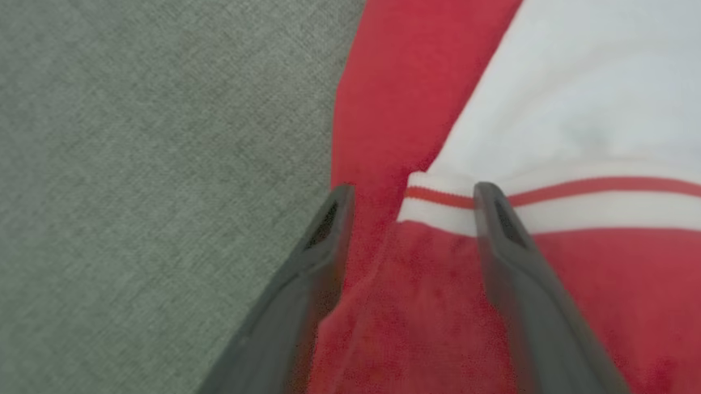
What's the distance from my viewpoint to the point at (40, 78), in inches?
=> 5.3 inches
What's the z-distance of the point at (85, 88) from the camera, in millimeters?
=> 133 millimeters
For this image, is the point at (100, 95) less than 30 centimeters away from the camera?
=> yep
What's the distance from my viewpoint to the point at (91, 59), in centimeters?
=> 13.4 centimeters
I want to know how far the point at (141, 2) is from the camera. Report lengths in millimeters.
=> 135 millimeters
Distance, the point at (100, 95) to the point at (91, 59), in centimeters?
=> 1.3 centimeters
